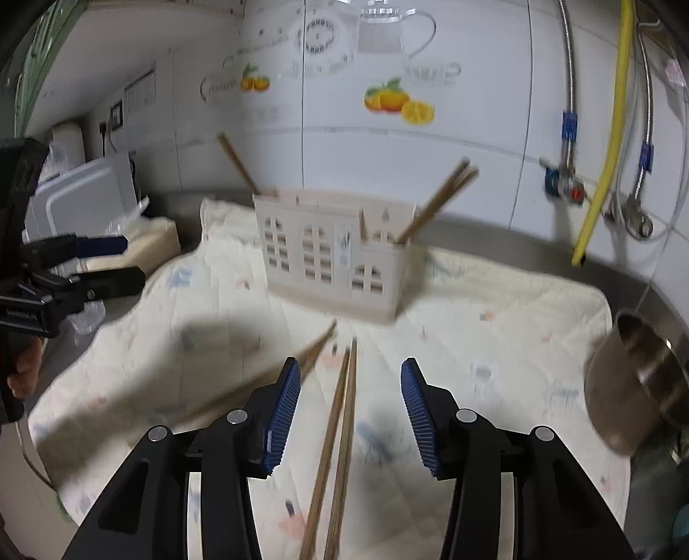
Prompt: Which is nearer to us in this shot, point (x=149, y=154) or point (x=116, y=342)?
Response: Point (x=116, y=342)

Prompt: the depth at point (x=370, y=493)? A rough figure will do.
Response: 165 mm

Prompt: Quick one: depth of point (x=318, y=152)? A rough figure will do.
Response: 399 mm

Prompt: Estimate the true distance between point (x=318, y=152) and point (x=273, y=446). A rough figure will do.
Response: 417 mm

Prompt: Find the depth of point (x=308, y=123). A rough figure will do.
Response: 377 mm

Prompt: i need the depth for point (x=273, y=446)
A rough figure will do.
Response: 63 mm

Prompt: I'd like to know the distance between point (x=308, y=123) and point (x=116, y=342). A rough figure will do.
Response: 431 mm

